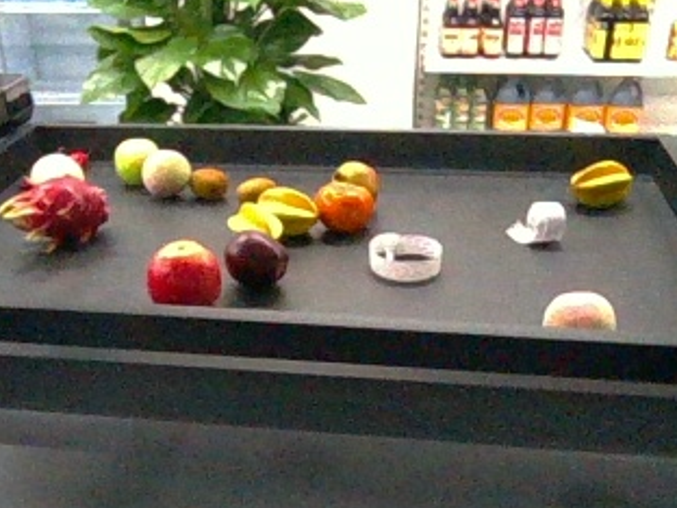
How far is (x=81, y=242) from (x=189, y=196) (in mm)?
231

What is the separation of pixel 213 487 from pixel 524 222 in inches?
28.94

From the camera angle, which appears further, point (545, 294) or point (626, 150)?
point (626, 150)

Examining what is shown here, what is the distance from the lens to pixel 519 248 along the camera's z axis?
4.146ft

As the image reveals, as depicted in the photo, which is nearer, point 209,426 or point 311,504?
point 311,504

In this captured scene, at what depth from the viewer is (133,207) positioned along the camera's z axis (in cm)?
141.2

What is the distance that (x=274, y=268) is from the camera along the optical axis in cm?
114.2

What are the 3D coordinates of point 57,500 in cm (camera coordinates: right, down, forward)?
(-25.6, 22.4, 75.5)

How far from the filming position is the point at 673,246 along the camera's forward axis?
126.2 centimetres

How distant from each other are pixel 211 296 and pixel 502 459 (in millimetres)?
439

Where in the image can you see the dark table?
(422,474)

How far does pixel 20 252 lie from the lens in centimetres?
125.1

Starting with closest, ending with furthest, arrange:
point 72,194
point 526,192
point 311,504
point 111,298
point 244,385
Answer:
1. point 311,504
2. point 244,385
3. point 111,298
4. point 72,194
5. point 526,192

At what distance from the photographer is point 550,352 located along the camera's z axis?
90.0 centimetres

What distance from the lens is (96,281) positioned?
117.0 centimetres

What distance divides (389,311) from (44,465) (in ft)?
1.546

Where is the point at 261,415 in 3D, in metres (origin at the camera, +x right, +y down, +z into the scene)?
(-0.078, 0.163, 0.855)

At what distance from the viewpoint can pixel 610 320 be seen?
989mm
